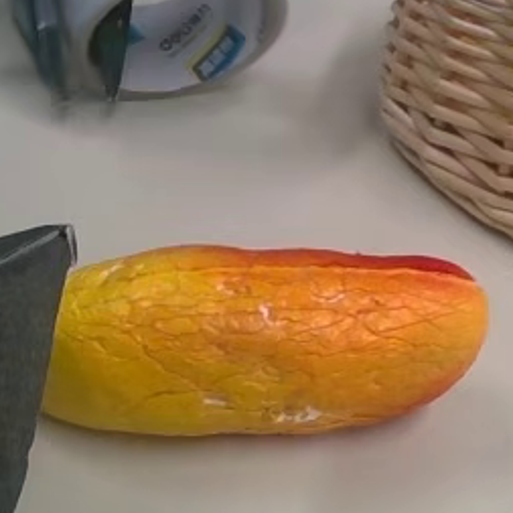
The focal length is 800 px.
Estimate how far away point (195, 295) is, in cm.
18.4
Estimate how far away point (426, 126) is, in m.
0.308
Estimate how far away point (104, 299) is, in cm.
18.1
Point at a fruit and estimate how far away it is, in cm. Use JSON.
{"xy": [177, 339], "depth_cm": 17.9}
